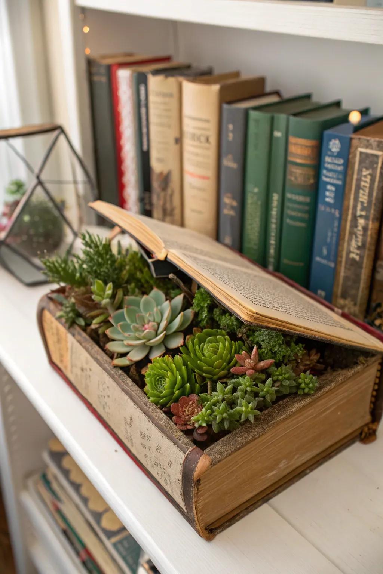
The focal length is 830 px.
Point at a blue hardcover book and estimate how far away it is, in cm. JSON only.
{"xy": [330, 204], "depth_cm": 101.0}
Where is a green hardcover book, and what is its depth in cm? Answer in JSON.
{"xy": [303, 186], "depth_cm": 102.8}
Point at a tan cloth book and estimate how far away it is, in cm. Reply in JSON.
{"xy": [207, 143], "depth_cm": 111.0}
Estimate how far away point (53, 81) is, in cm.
137.8
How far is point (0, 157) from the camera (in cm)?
143.0
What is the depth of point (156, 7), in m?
1.085
